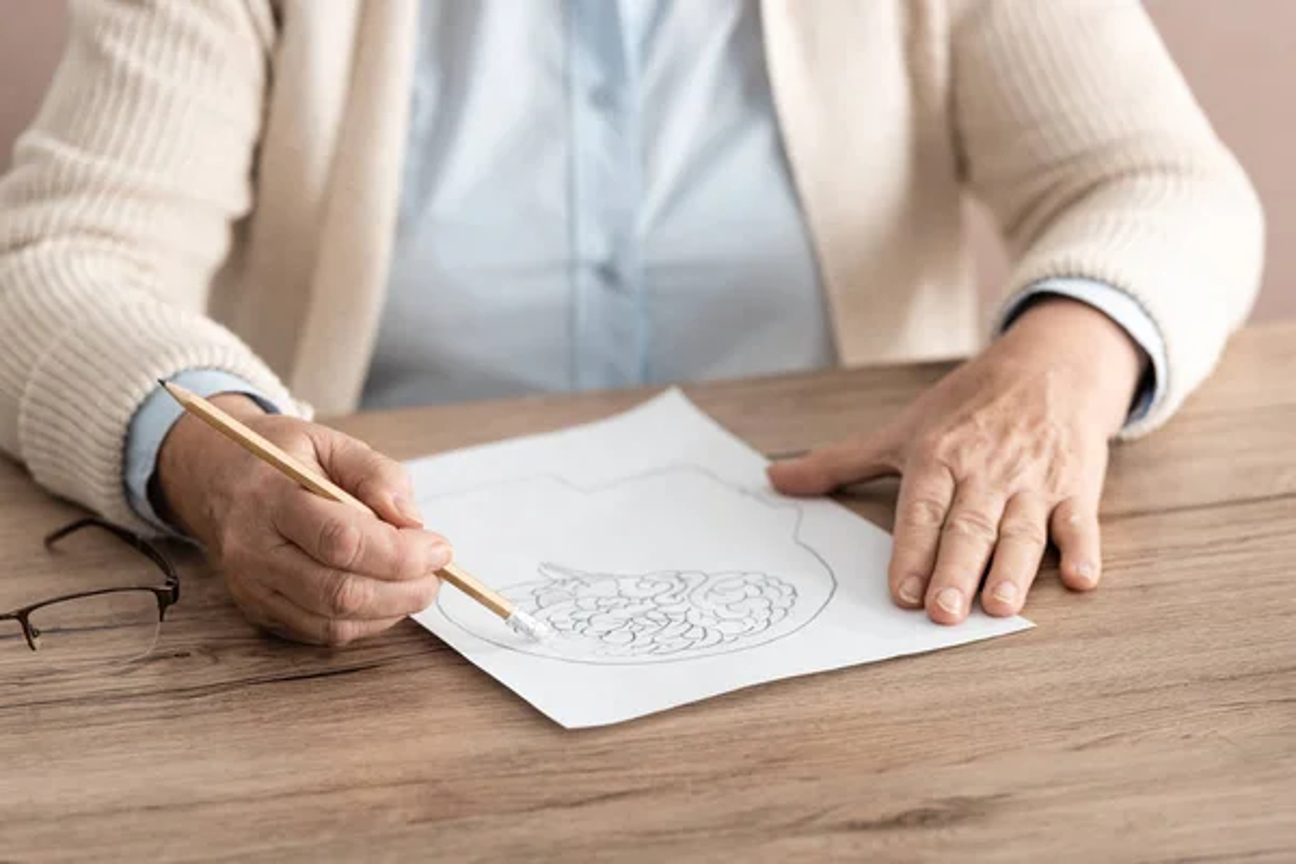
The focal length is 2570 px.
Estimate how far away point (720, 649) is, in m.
0.951
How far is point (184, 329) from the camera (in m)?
1.120
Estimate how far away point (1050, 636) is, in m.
0.956
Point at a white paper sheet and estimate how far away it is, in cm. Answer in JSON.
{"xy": [659, 569], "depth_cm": 102.0}
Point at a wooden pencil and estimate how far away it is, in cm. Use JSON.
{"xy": [344, 497], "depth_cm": 95.9}
